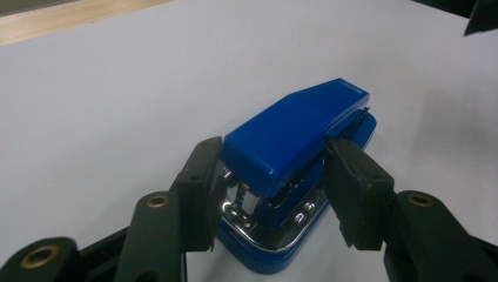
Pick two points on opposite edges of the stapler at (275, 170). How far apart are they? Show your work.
Physical size ≈ 10.4 cm
Edge pixels: (228, 247), (333, 79)
Size in the image = √((333 - 228)² + (247 - 79)²) = 198 px
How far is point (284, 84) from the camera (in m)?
0.212
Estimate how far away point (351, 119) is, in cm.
13.9
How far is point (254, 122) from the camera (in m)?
0.097
